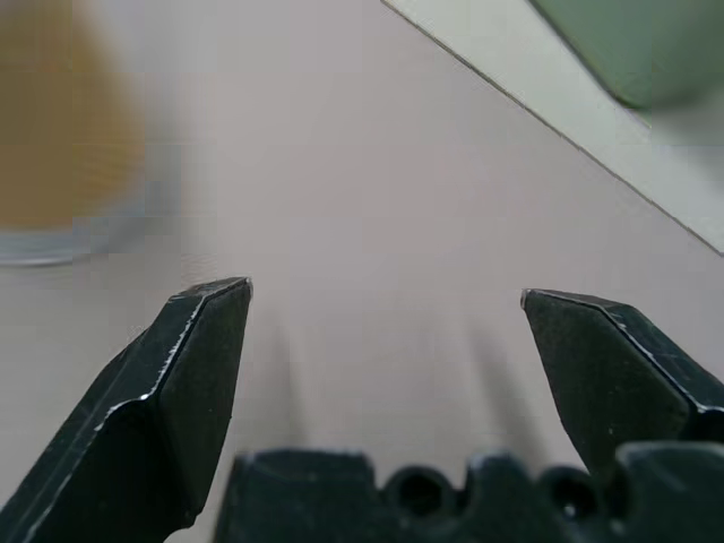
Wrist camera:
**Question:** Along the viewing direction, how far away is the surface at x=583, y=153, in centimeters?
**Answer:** 23.4cm

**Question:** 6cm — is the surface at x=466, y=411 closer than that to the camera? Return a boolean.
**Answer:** false

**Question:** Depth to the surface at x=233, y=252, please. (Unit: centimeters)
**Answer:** 16.6cm

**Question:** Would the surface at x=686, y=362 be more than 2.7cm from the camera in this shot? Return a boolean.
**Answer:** true

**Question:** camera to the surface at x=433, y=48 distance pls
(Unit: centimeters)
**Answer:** 25.2cm

